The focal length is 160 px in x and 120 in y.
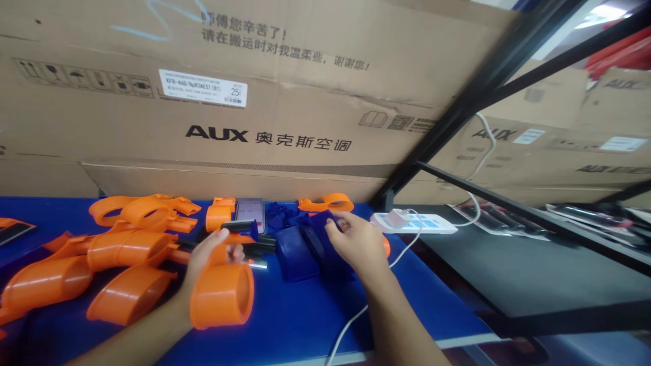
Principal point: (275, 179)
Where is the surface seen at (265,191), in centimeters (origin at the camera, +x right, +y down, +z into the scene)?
(-3.4, 5.2, 52.7)

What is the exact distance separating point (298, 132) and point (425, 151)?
0.347 meters

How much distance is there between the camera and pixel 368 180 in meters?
0.502

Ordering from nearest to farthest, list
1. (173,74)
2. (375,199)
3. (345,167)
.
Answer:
(173,74) → (345,167) → (375,199)

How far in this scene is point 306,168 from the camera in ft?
1.483

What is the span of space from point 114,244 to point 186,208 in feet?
0.523

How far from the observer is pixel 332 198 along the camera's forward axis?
49.5cm

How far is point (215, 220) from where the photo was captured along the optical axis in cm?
35.2

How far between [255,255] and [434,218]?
566mm

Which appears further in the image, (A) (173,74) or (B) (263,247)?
(B) (263,247)

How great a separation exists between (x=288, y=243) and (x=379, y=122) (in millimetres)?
420

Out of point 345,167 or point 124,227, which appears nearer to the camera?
point 124,227

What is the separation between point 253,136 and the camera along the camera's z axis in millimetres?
372

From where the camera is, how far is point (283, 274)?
12.24 inches

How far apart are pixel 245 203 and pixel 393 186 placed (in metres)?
0.469

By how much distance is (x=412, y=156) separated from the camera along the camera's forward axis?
438 mm

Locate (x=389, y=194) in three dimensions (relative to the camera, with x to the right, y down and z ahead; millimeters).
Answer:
(367, 64, 525)

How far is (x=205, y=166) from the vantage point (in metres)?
0.425

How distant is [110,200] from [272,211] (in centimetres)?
38.4

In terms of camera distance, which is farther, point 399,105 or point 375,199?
point 375,199

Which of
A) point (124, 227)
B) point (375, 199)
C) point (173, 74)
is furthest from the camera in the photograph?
point (375, 199)

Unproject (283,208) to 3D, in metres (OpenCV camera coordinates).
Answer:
(0.021, 0.115, 0.485)

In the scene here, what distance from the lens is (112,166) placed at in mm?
397
